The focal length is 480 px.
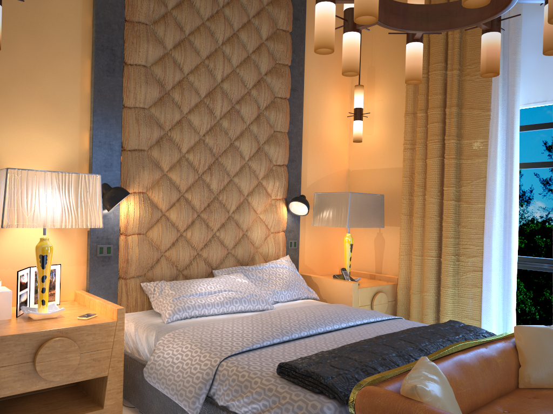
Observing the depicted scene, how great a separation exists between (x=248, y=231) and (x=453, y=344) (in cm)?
205

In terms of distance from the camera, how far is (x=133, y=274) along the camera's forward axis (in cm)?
331

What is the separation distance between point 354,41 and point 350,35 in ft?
0.12

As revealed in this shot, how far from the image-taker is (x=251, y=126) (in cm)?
395

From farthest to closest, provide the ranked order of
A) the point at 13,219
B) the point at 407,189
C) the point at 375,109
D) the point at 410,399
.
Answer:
the point at 375,109 → the point at 407,189 → the point at 13,219 → the point at 410,399

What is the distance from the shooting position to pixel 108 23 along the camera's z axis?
10.4 feet

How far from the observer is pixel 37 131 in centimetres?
296

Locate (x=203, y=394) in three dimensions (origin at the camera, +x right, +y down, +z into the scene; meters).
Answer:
(-0.35, 0.84, 2.26)

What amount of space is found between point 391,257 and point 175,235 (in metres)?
2.06

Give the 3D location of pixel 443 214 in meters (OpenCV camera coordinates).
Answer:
(1.34, -0.02, 3.83)

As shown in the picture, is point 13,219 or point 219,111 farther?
point 219,111

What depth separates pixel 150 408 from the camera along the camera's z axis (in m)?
2.72

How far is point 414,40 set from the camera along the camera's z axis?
2468mm

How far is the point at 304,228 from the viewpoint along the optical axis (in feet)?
14.7

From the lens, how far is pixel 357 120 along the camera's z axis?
4484 mm

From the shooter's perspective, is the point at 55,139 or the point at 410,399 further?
the point at 55,139

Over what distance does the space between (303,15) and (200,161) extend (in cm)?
177

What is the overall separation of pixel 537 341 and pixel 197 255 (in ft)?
7.56

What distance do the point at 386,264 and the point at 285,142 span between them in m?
1.50

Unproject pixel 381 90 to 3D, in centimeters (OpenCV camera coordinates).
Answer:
(100, -121, 457)

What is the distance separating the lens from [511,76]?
3.55 m

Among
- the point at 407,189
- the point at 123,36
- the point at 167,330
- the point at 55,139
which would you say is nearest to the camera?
the point at 167,330

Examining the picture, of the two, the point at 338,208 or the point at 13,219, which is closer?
the point at 13,219
